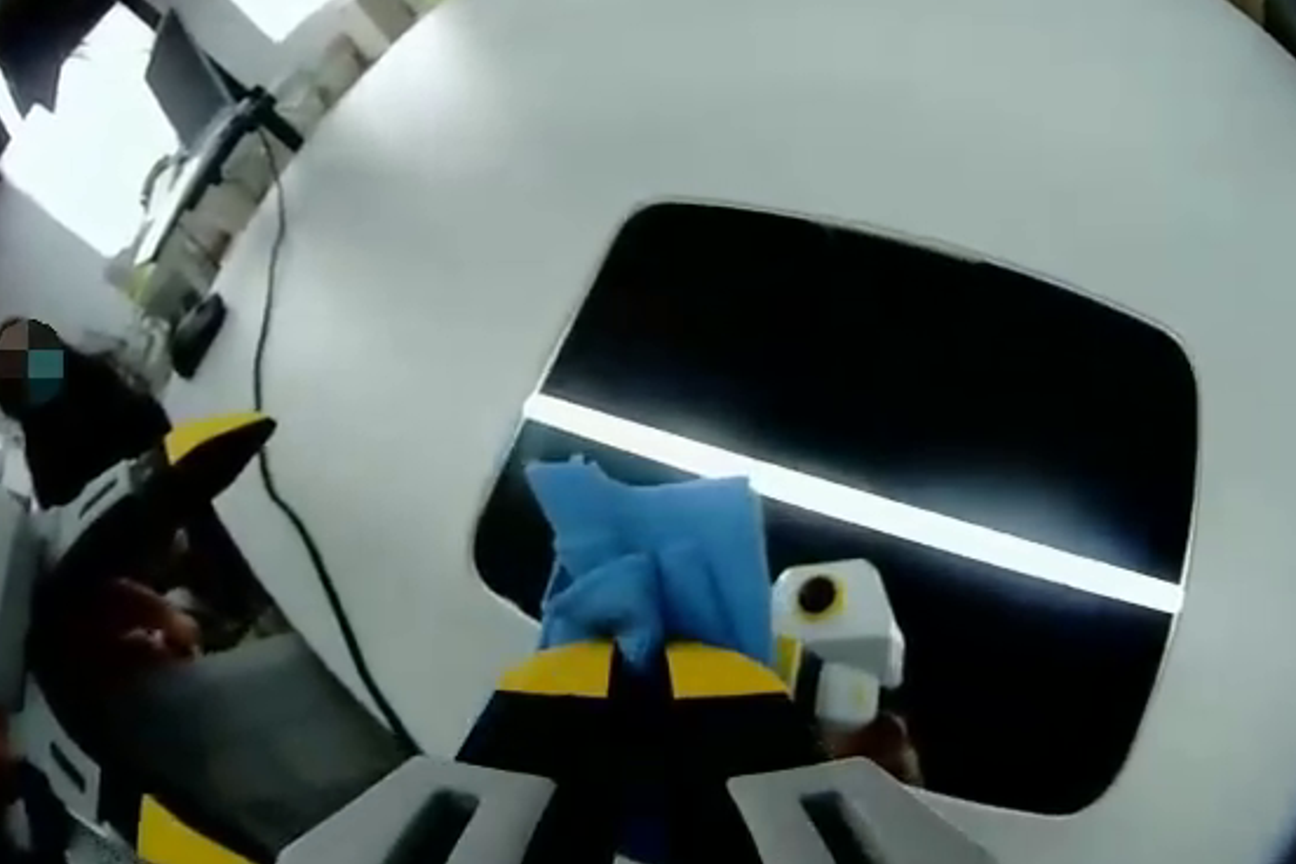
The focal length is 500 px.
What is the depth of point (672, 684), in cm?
8.6
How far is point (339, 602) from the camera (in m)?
0.19
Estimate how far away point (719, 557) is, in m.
0.11
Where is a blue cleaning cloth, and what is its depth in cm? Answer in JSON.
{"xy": [660, 562], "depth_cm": 11.0}
